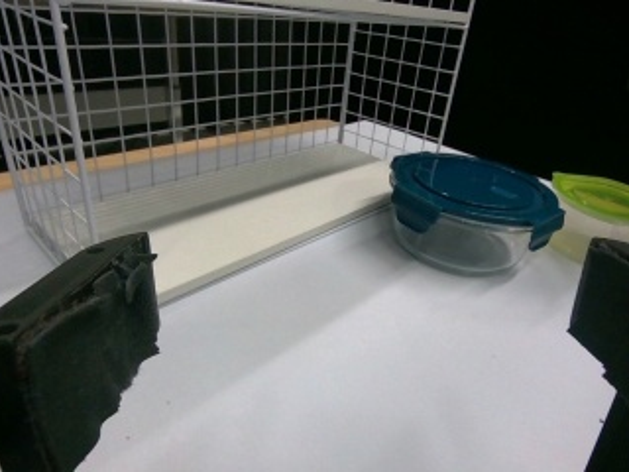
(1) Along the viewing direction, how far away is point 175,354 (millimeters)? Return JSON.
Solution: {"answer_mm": 263}
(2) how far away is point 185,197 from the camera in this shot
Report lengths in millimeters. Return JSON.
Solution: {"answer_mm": 416}
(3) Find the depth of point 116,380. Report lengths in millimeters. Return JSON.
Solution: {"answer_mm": 77}
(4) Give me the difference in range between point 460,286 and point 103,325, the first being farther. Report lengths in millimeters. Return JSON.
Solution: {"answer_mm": 284}
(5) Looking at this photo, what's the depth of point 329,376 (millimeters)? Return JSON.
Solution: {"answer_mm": 260}
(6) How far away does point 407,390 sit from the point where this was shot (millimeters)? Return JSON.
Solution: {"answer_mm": 255}
